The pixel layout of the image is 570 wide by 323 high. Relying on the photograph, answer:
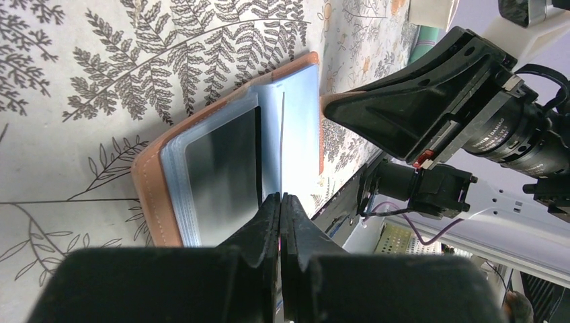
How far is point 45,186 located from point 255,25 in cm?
11.8

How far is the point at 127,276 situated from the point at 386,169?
0.517 metres

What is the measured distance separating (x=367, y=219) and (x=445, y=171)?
0.189 m

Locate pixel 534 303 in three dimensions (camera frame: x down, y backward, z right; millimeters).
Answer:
(416, -856, 740)

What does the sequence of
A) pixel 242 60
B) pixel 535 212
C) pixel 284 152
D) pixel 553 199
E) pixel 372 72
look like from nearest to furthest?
pixel 242 60 → pixel 284 152 → pixel 553 199 → pixel 372 72 → pixel 535 212

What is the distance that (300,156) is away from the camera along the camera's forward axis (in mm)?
211

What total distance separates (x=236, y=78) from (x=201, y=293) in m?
0.135

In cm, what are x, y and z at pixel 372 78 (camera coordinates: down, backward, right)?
(-11.1, -37.2, 11.1)

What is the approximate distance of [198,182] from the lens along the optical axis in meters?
0.124

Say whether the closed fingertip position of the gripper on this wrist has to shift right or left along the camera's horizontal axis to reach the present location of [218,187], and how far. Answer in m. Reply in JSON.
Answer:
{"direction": "left", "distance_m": 0.030}

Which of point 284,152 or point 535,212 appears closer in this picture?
point 284,152

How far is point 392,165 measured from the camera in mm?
513

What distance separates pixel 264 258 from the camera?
68mm

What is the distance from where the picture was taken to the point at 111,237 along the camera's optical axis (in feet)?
0.370

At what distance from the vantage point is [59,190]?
0.092m

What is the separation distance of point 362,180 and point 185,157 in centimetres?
37.8

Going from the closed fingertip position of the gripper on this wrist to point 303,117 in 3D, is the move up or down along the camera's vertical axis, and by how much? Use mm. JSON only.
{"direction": "up", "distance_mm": 51}

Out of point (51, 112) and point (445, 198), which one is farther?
point (445, 198)

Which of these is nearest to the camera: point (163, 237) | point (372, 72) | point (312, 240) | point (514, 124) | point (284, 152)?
point (312, 240)

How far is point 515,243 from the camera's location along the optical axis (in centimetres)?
72.0

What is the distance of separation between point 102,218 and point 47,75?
0.052 m

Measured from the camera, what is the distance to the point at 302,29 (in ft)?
0.636

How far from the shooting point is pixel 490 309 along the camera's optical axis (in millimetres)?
30

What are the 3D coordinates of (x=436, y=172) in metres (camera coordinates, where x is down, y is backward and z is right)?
(0.013, -0.465, 0.243)

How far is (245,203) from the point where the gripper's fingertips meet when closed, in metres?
0.023

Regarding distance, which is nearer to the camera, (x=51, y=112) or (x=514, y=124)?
(x=51, y=112)

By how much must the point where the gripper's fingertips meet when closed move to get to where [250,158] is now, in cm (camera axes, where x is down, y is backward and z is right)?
(-2.2, -0.6, -1.7)
